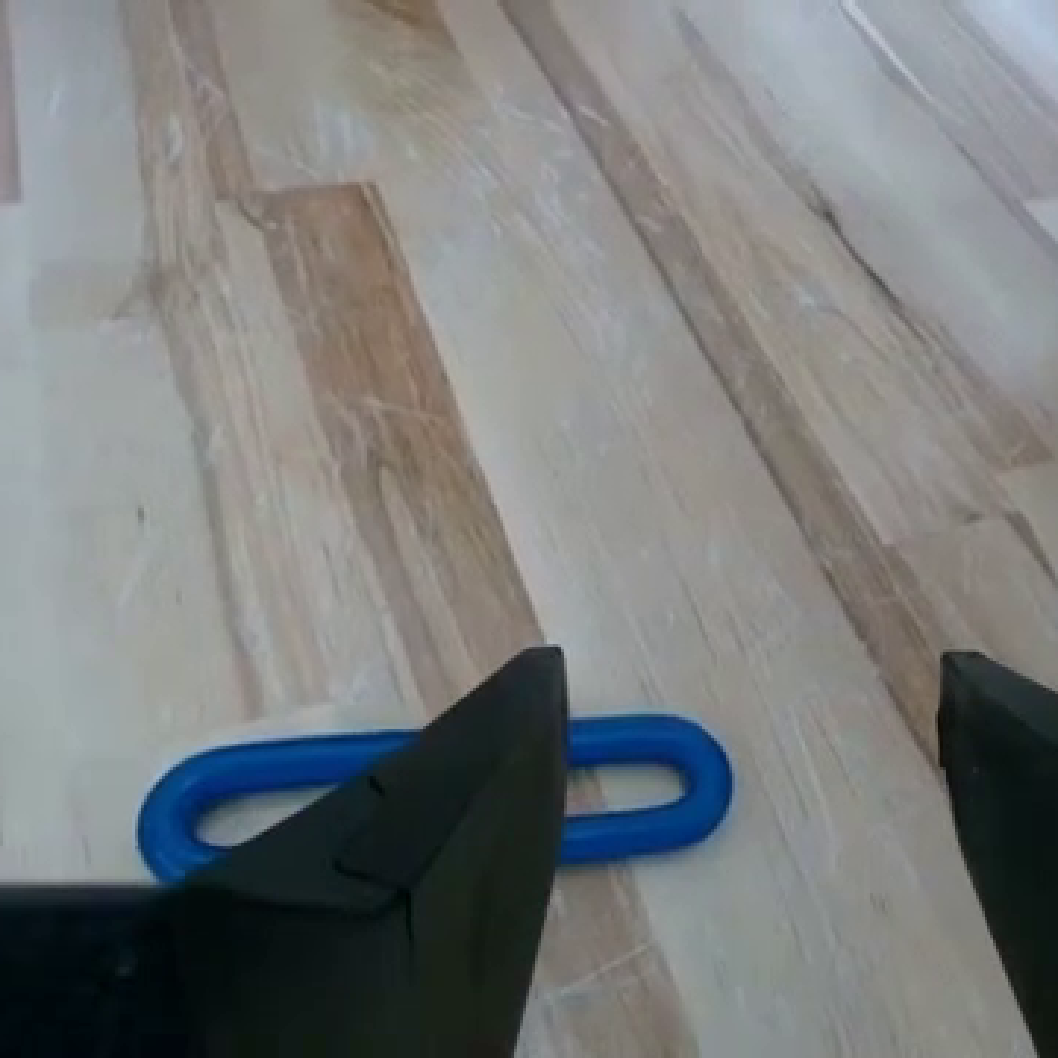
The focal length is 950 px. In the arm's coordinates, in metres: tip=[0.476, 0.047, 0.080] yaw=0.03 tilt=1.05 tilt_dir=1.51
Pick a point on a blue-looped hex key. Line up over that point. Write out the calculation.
Blue-looped hex key: pixel (650, 836)
Spot straight below the gripper: (655, 914)
Gap right in the image ~ -0.002 m
Gap up in the image ~ 0.011 m
Image right, in the arm's axes = (cos(yaw), sin(yaw)) = (cos(0.03), sin(0.03)) = (1.000, 0.030)
Image up, in the arm's axes = (-sin(yaw), cos(yaw)) = (-0.030, 1.000)
Move = gap right * image right + gap up * image up = -0.002 * (1.000, 0.030) + 0.011 * (-0.030, 1.000) = (-0.002, 0.011) m
Target = tip + move = (0.476, 0.047) + (-0.002, 0.011) = (0.474, 0.058) m
Length of the move = sqrt((-0.002)**2 + 0.011**2) = 0.011 m
Lined up already (within 0.02 m)? 0.011 < 0.02, so yes
